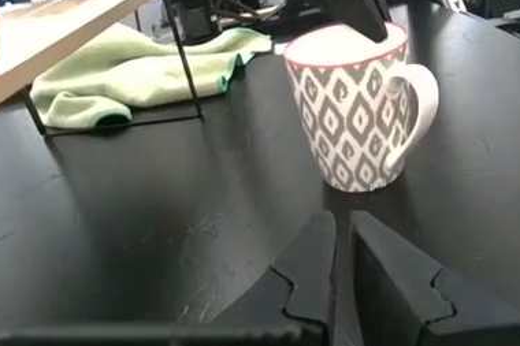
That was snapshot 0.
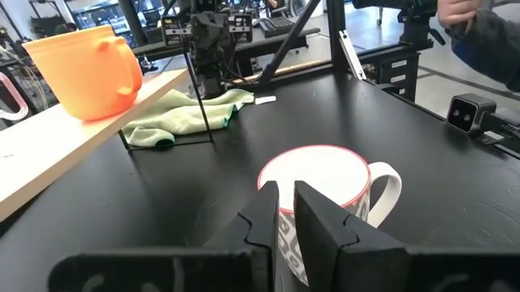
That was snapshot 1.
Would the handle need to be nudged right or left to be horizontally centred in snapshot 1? left
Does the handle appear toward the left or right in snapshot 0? right
